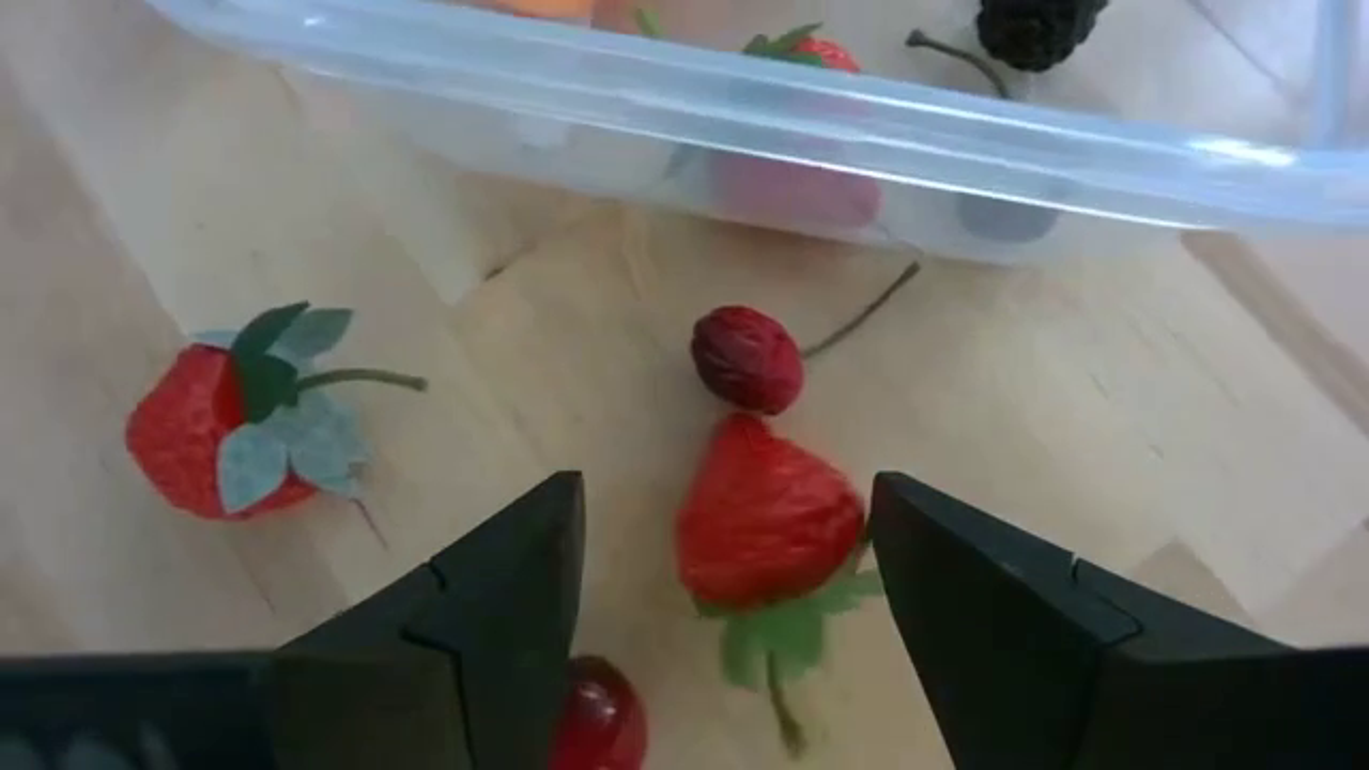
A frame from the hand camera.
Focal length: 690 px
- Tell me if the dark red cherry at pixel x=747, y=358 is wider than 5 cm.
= No
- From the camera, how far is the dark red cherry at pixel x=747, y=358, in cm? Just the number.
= 12.3
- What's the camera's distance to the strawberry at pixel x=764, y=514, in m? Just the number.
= 0.112
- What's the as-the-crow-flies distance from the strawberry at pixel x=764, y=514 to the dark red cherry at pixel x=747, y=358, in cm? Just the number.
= 2.8
